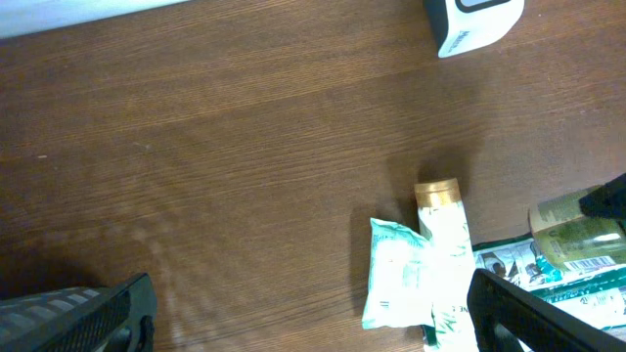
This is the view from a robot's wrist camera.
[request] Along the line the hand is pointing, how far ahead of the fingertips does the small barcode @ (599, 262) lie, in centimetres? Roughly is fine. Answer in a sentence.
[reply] The axial distance from the jaws to the small barcode @ (599, 262) is 13 cm.
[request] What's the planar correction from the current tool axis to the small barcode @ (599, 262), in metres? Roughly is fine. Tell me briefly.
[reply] Go 0.24 m right and 0.11 m down.
